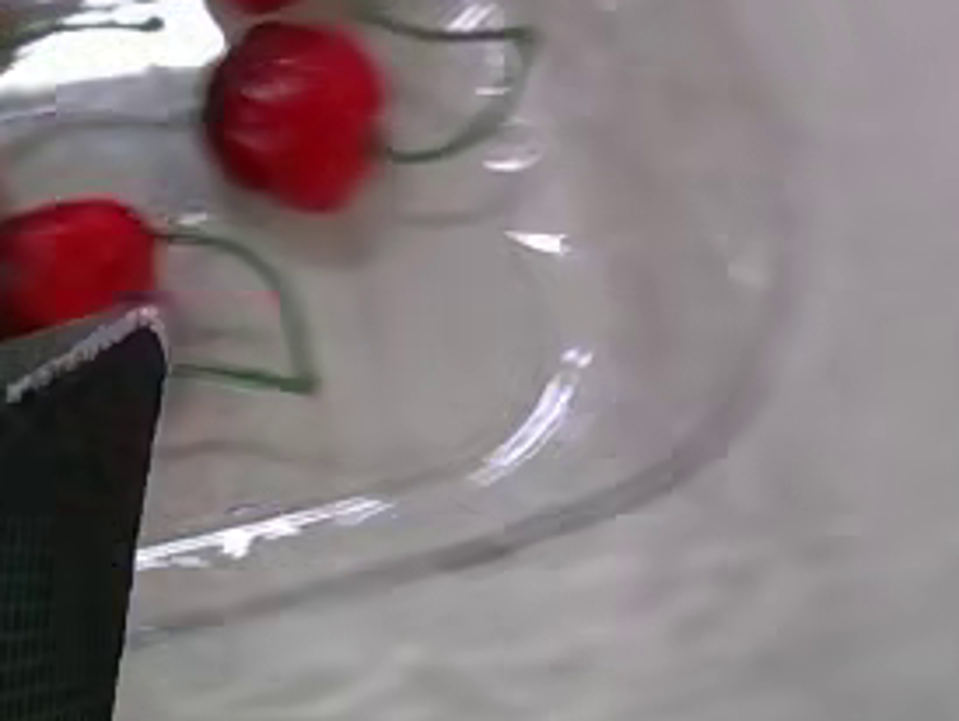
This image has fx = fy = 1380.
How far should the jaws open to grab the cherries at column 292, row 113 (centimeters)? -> About 3.1 centimeters.
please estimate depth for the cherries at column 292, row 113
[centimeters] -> About 23.3 centimeters.
